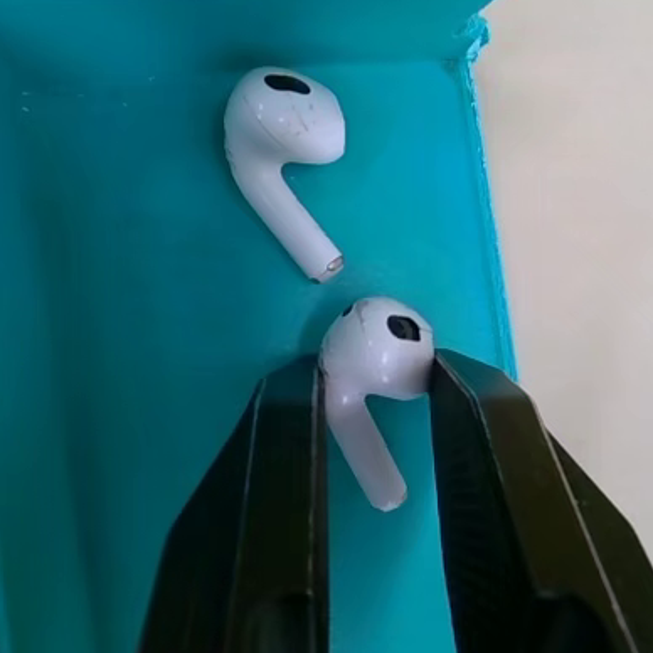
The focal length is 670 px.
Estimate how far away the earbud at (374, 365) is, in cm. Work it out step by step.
True span ≈ 2.6 cm
Edge pixels: (353, 473), (388, 298)
Span in the image = √((388 − 353)² + (473 − 298)²) = 178 px
Depth = focal length × true span ÷ span in the image = 670 × 2.6 ÷ 178 = 9.8 cm
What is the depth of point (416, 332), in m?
0.095
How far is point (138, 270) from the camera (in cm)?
10.7
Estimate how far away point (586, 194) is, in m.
0.126
